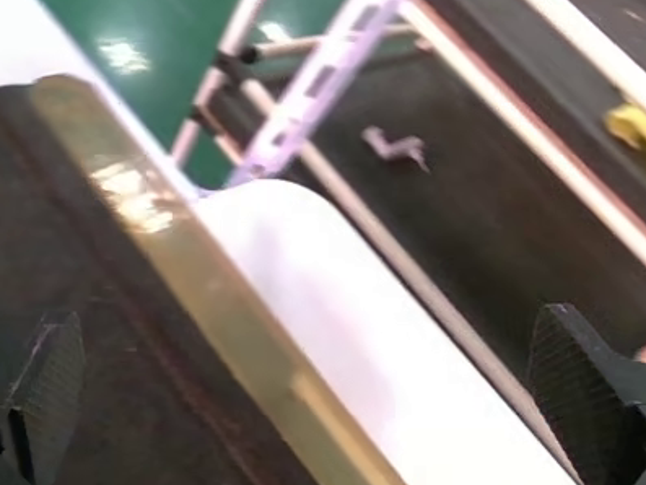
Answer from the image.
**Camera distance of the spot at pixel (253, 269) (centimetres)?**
42.3 cm

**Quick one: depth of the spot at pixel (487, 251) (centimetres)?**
123.2 cm

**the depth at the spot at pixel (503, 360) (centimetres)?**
105.2 cm

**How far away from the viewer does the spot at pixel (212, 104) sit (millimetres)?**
1086 mm

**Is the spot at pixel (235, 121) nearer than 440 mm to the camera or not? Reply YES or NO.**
NO

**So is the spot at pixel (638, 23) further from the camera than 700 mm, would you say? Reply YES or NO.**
YES

